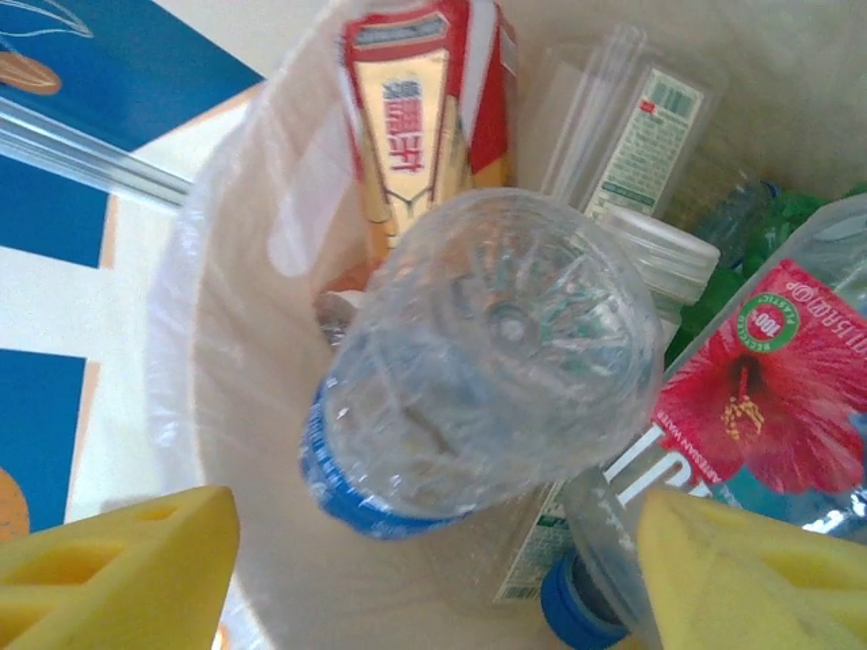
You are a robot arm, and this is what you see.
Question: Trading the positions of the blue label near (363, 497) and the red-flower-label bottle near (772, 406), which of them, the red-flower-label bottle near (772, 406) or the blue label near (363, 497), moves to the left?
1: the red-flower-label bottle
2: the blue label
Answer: 1: the red-flower-label bottle

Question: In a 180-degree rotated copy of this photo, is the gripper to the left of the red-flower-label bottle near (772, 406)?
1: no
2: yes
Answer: 1: no

